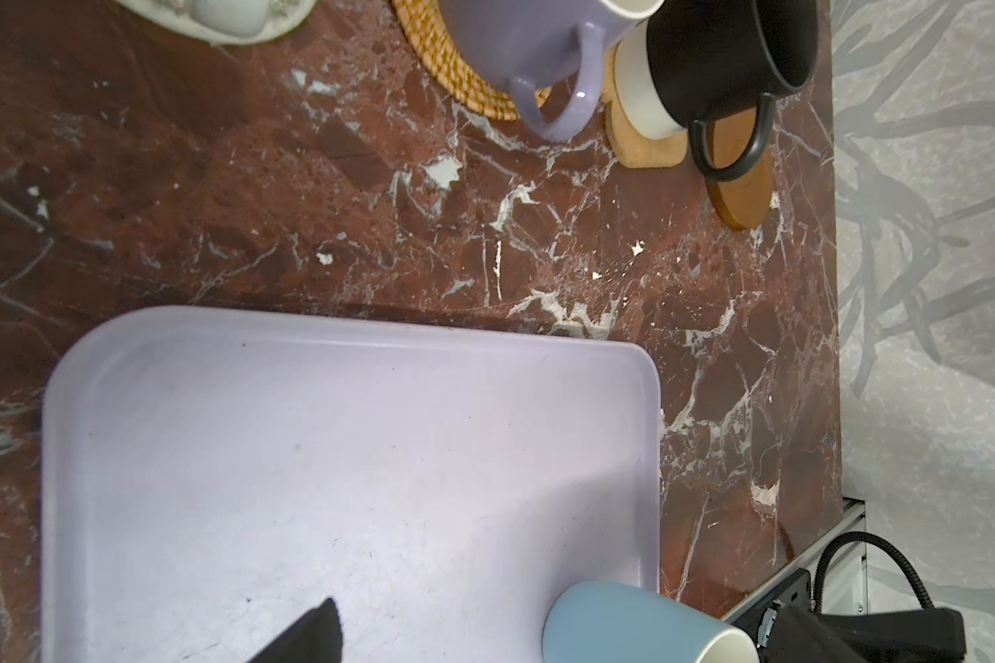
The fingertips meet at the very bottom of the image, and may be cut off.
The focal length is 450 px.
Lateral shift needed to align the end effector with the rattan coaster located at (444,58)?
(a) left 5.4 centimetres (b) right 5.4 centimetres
a
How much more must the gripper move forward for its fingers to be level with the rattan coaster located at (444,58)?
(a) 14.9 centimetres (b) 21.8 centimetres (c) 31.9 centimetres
b
